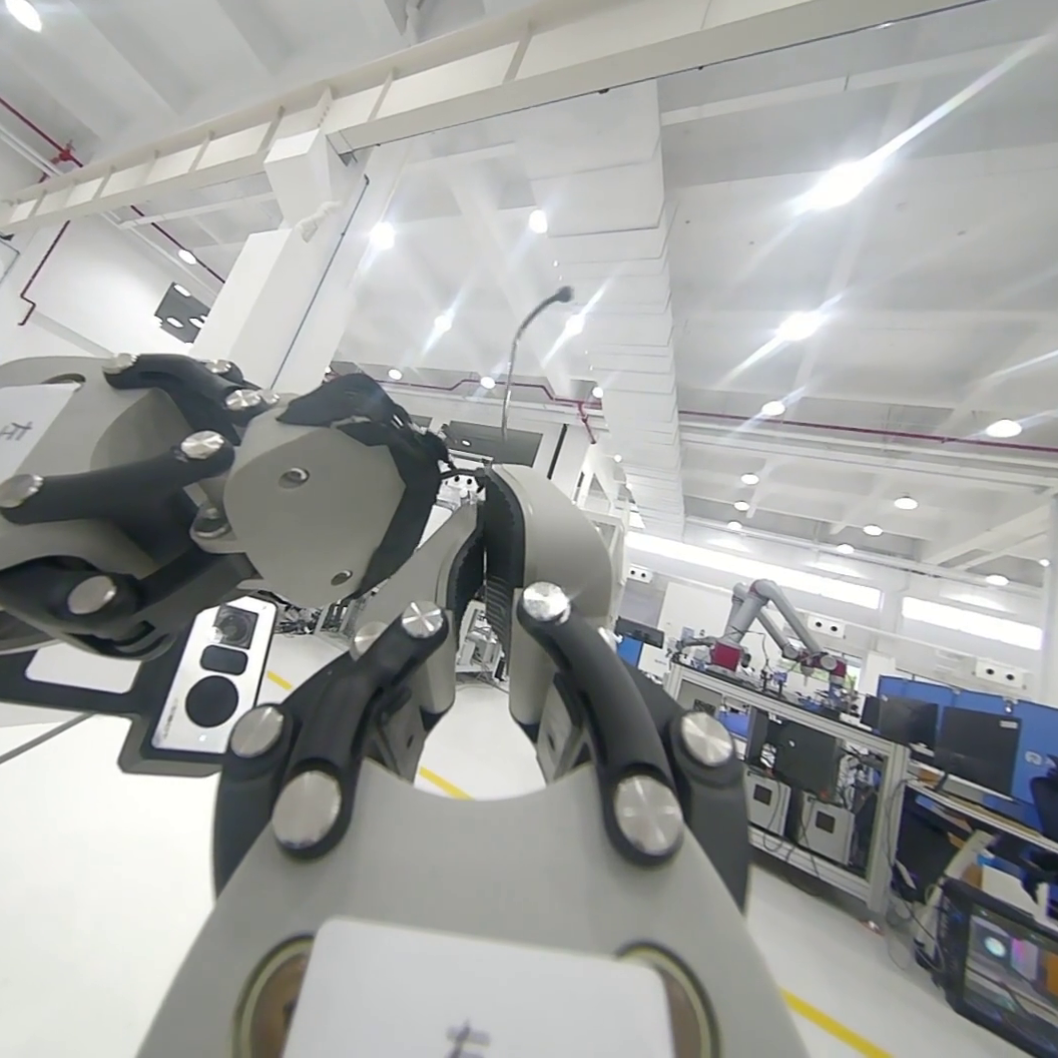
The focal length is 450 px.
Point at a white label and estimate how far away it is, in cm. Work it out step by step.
Pixel: (383, 990)
Edges: (302, 988), (662, 988)
Size in the image = 662 − 302 = 360 px
Real size ≈ 3.5 cm
Depth = focal length × real size ÷ size in the image = 450 × 3.5 ÷ 360 = 4.4 cm
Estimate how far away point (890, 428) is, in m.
4.205
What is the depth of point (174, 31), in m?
3.410
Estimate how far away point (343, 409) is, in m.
0.138
